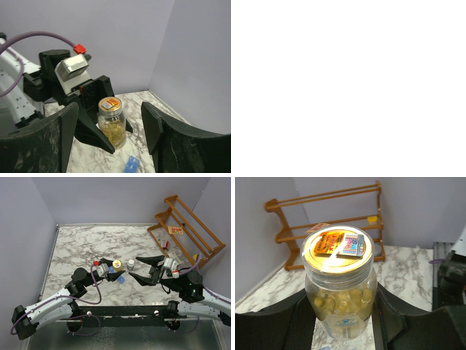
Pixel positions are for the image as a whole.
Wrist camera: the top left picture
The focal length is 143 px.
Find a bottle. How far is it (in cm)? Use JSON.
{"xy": [112, 124], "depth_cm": 23.2}
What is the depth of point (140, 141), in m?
0.650
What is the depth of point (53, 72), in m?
0.291
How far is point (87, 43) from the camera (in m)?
0.725
